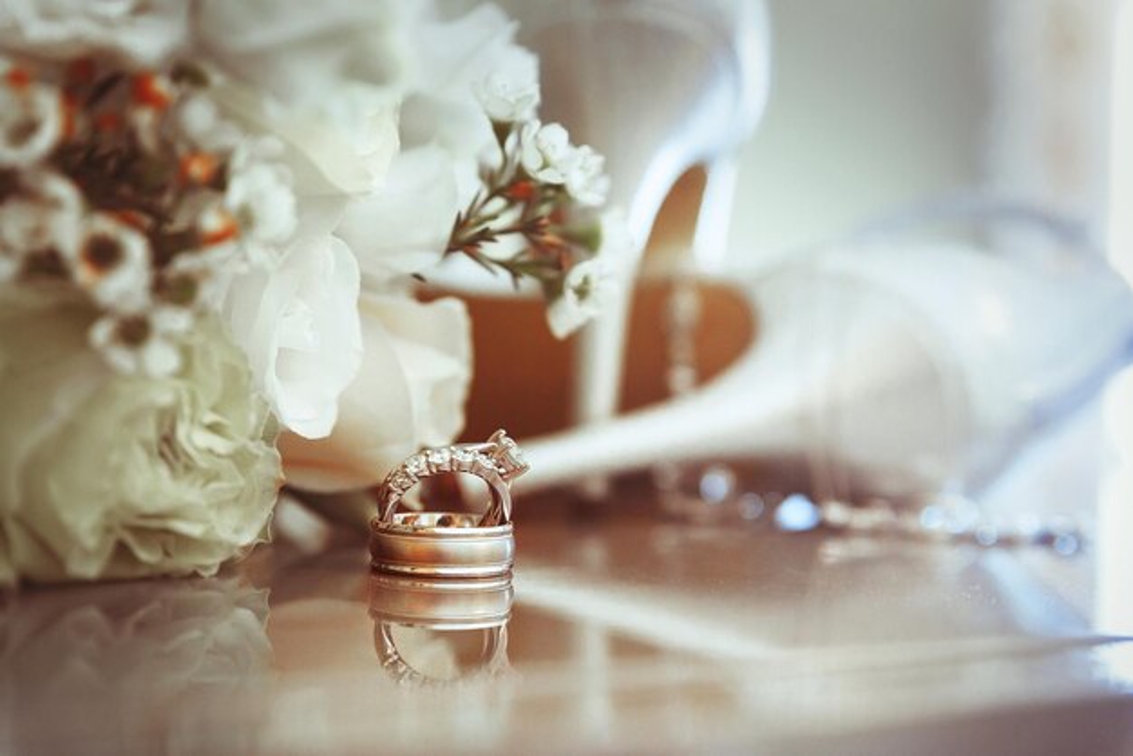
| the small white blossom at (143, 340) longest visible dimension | 1.6 cm |
